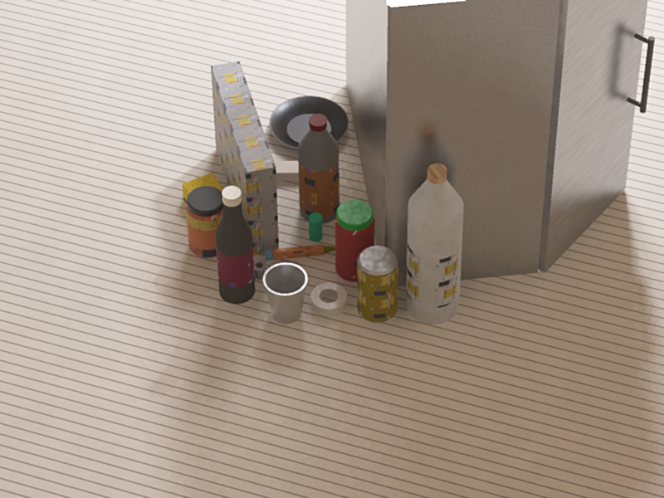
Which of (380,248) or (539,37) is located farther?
(380,248)

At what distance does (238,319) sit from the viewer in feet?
12.291

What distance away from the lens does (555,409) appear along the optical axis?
3607mm

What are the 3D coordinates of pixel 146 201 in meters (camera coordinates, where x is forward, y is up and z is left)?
(3.938, 0.083, 0.321)

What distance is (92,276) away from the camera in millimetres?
3815

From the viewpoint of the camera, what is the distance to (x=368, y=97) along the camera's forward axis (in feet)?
12.361

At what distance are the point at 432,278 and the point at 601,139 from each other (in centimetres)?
37.4

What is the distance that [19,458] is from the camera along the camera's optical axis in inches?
139.67

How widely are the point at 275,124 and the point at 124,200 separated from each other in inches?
12.31

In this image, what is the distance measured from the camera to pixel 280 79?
4154 mm

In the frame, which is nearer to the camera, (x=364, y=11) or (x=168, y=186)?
(x=364, y=11)

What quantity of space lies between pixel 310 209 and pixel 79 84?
1.822 feet

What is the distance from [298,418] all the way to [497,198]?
0.480m

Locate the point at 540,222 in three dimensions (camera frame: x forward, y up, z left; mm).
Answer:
(3725, 44, -342)

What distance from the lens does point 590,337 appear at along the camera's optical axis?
3.712 metres

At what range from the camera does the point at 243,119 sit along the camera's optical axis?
379.0cm

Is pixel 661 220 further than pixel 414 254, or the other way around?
pixel 661 220
